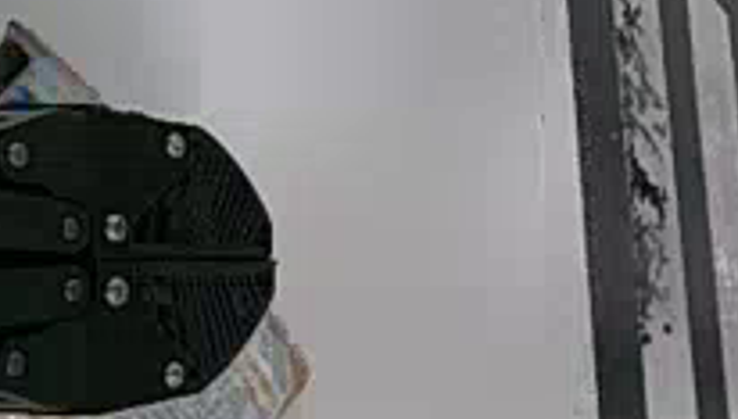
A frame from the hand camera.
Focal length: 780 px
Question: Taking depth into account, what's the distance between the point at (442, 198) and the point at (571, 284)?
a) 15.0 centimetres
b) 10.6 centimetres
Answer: a) 15.0 centimetres

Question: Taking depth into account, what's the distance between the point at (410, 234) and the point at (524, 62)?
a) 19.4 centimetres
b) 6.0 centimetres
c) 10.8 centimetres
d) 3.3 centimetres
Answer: a) 19.4 centimetres

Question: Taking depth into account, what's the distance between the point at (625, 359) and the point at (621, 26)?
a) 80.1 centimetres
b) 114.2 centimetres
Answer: b) 114.2 centimetres

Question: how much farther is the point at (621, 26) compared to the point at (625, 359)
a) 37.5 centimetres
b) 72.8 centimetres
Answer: a) 37.5 centimetres

